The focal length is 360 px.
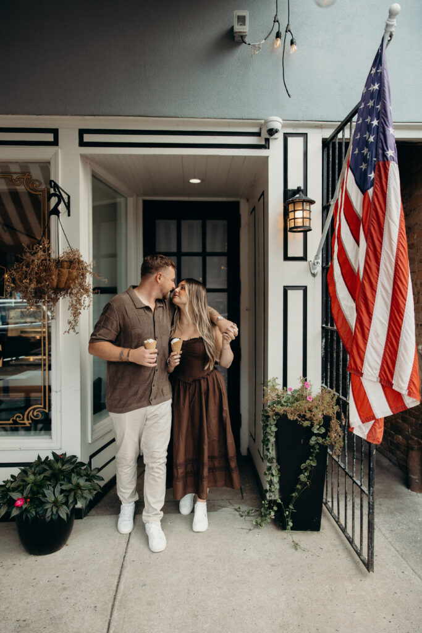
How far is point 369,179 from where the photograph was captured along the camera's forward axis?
7.48 feet

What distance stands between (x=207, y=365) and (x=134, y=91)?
7.60 ft

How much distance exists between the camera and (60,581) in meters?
2.32

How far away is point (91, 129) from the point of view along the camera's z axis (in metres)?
3.03

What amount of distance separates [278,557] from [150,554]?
2.99ft

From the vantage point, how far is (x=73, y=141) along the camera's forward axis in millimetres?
3037

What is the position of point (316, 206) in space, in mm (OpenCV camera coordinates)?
(897, -942, 3068)

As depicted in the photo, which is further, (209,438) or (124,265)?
(124,265)

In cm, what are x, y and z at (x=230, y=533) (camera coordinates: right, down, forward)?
(15, 170, 281)

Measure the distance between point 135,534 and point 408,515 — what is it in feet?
7.54

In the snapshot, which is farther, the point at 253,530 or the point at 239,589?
the point at 253,530

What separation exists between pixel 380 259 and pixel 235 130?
5.71ft

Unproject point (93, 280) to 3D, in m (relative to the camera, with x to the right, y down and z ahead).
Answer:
(-1.13, -0.34, 3.47)

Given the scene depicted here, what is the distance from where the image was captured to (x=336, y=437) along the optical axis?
276 cm

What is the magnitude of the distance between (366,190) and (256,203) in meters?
1.57

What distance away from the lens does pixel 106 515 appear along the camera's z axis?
306cm

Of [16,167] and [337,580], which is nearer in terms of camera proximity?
[337,580]

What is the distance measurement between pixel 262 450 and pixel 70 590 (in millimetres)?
1843

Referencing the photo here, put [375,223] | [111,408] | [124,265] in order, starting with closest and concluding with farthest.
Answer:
[375,223] < [111,408] < [124,265]

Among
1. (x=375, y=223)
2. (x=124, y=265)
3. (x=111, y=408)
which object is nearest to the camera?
(x=375, y=223)

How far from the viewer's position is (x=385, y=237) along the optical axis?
2.16m

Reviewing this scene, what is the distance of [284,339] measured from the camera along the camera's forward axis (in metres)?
3.10

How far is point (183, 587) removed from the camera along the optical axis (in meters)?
2.27
